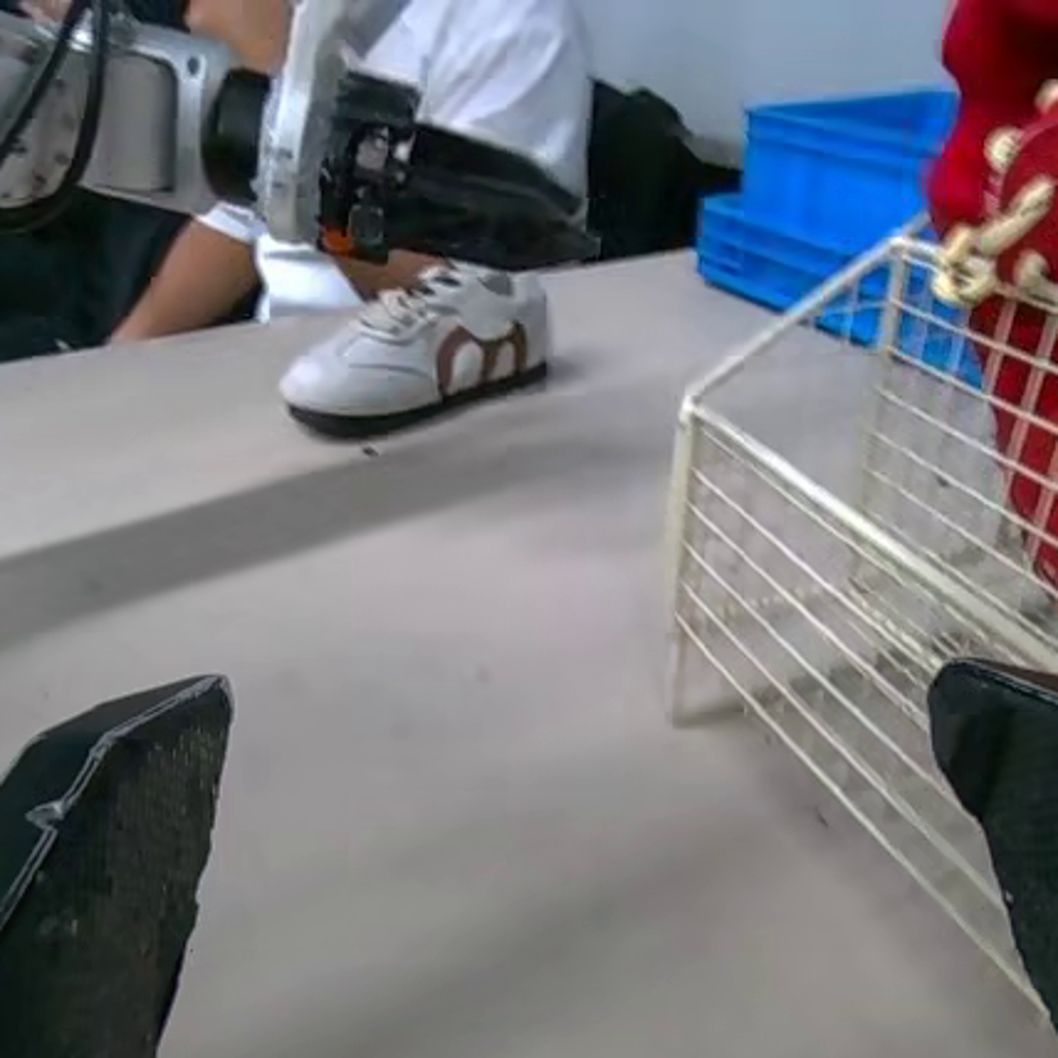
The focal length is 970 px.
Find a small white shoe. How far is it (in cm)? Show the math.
Pixel: (421, 372)
Edges: (280, 392), (546, 299)
Span in pixels = √((546 − 280)² + (392 − 299)²) = 282 px
Real span ≈ 15.1 cm
Distance = focal length × real span ÷ span in pixels = 970 × 15.1 ÷ 282 = 51.9 cm
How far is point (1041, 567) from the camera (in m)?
0.251
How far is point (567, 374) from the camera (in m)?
0.558
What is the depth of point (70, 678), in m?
0.333
